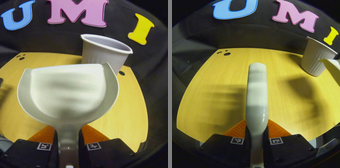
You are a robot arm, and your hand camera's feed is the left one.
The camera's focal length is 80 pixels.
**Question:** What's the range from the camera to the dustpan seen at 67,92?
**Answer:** 15 centimeters.

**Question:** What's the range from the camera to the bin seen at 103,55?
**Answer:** 28 centimeters.

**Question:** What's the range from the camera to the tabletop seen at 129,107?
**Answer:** 36 centimeters.

